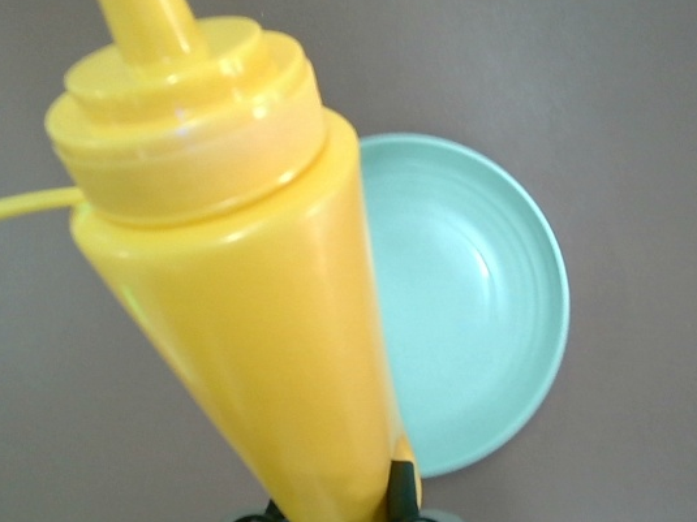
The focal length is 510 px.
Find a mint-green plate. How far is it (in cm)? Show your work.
Location: (468, 261)
Opposite edges: (451, 141), (497, 448)
Size in the image = √((497 − 451)² + (448 − 141)²) = 310 px
Actual size ≈ 17.6 cm
Depth = focal length × actual size / size in the image = 510 × 17.6 / 310 = 29.0 cm
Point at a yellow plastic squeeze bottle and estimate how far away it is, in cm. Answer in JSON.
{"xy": [219, 220], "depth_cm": 6.3}
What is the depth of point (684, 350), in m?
0.29
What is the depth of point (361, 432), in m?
0.11
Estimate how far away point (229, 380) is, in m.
0.08
